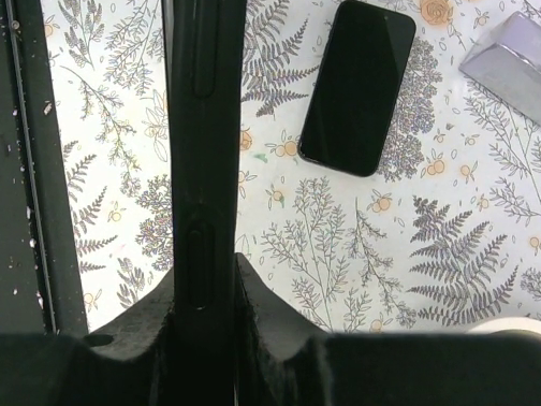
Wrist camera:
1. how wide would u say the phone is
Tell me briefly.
Best guess: 7.1 cm.
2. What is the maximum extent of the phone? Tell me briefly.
Around 14.7 cm long.
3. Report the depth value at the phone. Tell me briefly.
Close to 36.2 cm.
